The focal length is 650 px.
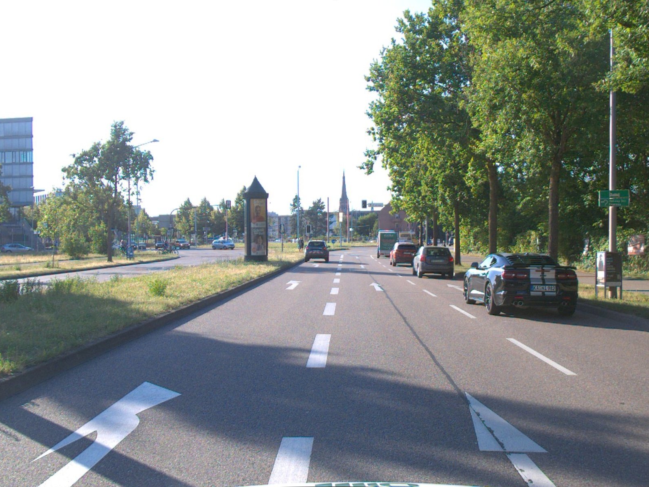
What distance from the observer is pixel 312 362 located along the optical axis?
8.55m

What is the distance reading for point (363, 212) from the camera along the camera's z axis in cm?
7723

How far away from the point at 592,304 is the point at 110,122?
45.5 meters

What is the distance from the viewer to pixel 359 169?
1387 inches

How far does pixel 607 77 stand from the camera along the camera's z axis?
1098 cm

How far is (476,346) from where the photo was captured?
9.97 m

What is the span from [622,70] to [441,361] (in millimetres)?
5461

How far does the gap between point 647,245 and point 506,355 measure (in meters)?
21.9

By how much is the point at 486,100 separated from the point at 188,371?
16.4 m

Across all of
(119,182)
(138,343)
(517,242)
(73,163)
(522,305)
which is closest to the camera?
(138,343)

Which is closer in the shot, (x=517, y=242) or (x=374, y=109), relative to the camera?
(x=374, y=109)

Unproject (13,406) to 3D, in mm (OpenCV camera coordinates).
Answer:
(-2881, 1437, 6123)

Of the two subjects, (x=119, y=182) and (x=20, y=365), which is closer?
(x=20, y=365)

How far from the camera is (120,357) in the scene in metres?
8.75

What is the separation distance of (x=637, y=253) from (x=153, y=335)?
2452 centimetres

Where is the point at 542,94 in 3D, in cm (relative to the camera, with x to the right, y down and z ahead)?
(682, -443, 2036)

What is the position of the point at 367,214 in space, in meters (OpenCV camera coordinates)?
(5.12, -3.28, 77.98)

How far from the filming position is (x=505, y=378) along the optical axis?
753 cm

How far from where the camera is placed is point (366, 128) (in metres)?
30.8

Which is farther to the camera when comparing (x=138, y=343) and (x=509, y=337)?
(x=509, y=337)

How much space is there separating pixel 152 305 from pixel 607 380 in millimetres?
8759

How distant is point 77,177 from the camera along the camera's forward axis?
49.5 meters

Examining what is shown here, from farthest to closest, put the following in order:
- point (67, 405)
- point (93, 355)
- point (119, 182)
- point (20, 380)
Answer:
point (119, 182)
point (93, 355)
point (20, 380)
point (67, 405)
